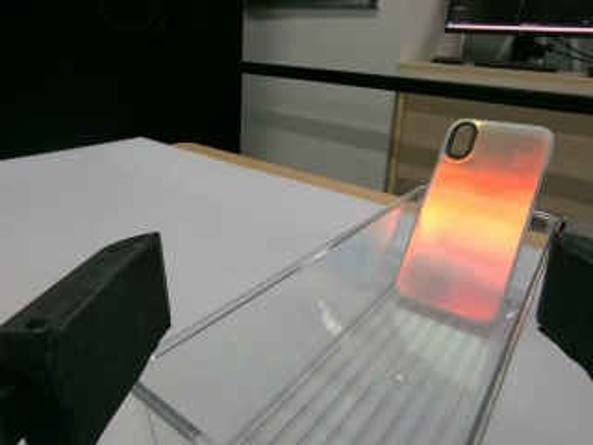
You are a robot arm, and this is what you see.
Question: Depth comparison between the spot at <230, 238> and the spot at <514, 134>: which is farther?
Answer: the spot at <230, 238>

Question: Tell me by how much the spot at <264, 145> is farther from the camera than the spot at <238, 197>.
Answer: 1453 millimeters

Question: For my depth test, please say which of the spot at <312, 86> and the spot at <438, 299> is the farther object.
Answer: the spot at <312, 86>

